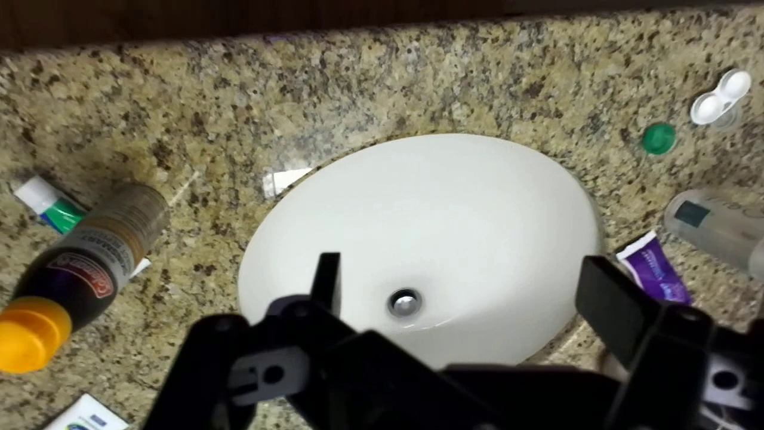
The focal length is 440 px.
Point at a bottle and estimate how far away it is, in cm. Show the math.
Location: (75, 276)
Endpoints: (49, 248), (105, 309)
Size in the image = sqrt((105 - 49)^2 + (309 - 248)^2) = 83 px
Real size ≈ 5.1 cm
Distance = focal length * real size / size in the image = 440 * 5.1 / 83 = 27.0 cm
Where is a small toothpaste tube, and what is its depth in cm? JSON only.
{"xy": [40, 196], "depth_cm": 36.6}
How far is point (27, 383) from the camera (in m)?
0.454
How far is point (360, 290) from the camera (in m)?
0.487
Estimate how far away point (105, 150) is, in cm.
38.3
